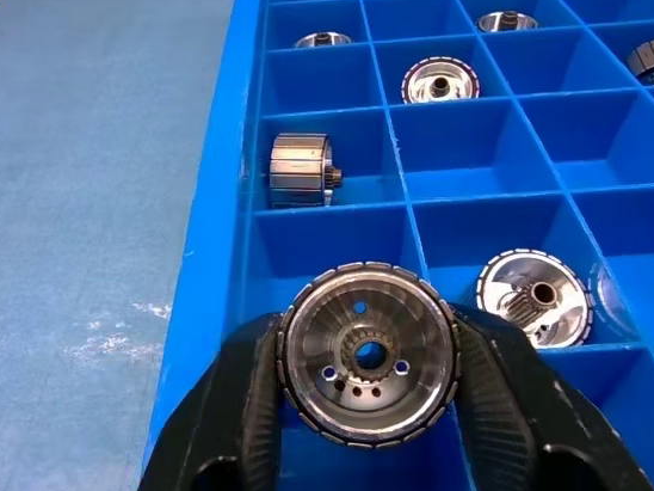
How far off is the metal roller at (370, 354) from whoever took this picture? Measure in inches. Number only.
3.9
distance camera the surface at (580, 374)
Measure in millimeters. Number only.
127
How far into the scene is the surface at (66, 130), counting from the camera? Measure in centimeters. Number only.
26.8
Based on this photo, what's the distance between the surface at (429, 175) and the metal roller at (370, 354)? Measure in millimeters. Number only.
130
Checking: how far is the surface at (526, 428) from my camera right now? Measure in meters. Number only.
0.064
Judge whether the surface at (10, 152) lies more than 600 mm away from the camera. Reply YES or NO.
NO
